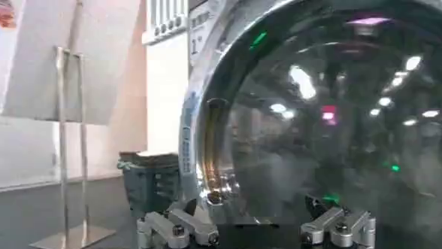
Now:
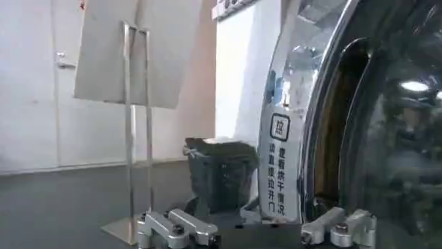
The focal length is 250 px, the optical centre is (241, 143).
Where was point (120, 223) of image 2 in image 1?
[53, 238]
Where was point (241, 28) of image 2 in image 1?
[170, 53]
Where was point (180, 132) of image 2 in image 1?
[111, 149]
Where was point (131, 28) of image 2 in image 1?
[64, 52]
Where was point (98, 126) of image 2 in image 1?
[13, 146]
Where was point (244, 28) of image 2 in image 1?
[173, 54]
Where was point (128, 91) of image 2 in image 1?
[62, 110]
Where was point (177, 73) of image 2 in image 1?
[110, 93]
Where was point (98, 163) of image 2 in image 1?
[14, 186]
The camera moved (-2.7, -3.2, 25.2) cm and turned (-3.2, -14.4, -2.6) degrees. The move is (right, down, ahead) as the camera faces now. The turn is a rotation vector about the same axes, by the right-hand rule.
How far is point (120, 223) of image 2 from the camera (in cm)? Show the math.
Match in image 1: (53, 238)
Lens distortion: small
Without the rotation = (53, 238) rotated by (3.2, 14.4, 2.6) degrees = (136, 205)
Parallax in y = 205 − 223 = -18 px
Pixels from centre = 205 − 143 = 62 px
Depth = (focal length × move down − pixels from centre × move ahead) ÷ parallax = (250 × (-3.2) − 62 × 25.2) ÷ (-18) = (-800 − 1562.4) ÷ (-18) = -2362.4 ÷ (-18) = 131.2 cm
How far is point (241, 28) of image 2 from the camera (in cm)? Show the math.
Match in image 1: (170, 53)
Lens distortion: small
Without the rotation = (170, 53) rotated by (3.2, 14.4, 2.6) degrees = (238, 39)
Parallax in y = 39 − 28 = 11 px
Pixels from centre = 39 − 143 = -104 px
Depth = (focal length × move down − pixels from centre × move ahead) ÷ parallax = (250 × (-3.2) − (-104) × 25.2) ÷ 11 = (-800 − (-2620.8)) ÷ 11 = 1820.8 ÷ 11 = 165.5 cm
